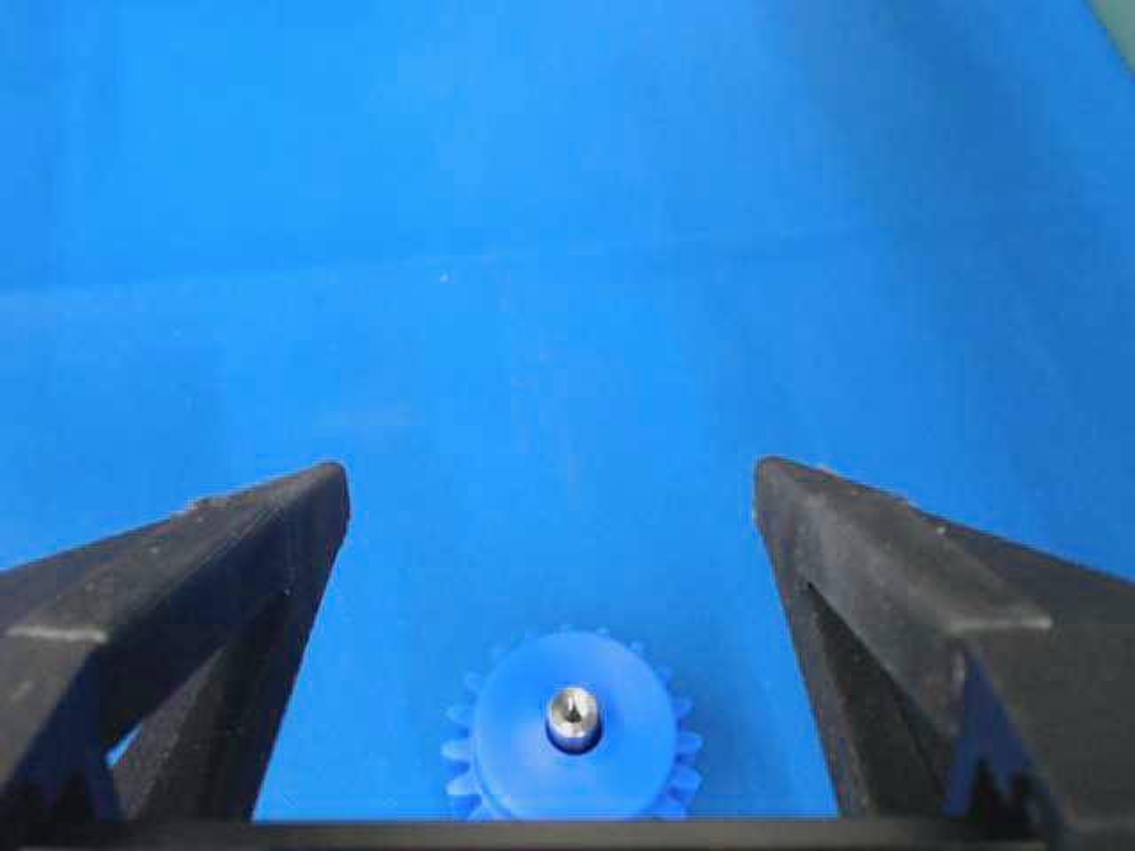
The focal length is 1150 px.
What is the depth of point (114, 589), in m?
0.095
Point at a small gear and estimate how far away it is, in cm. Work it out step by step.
Location: (571, 727)
Edges: (453, 723), (683, 723)
Size in pixels = 683 - 453 = 230 px
Physical size ≈ 5.5 cm
Distance from the camera = focal length * physical size / size in pixels = 1150 * 5.5 / 230 = 27.5 cm
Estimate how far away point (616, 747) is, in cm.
26.6
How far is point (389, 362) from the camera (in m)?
0.370
